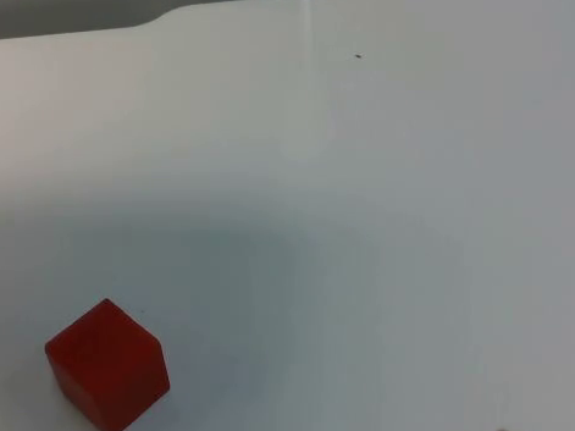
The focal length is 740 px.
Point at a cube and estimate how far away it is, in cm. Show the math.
Pixel: (109, 366)
Edge pixels: (72, 323), (147, 408)
Span in pixels = sqrt((147 - 72)**2 + (408 - 323)**2) = 113 px
True span ~ 6.8 cm
Depth = focal length * true span / span in pixels = 740 * 6.8 / 113 = 44.5 cm
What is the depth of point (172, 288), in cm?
51.1
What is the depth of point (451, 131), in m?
0.592
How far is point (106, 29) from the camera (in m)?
0.806
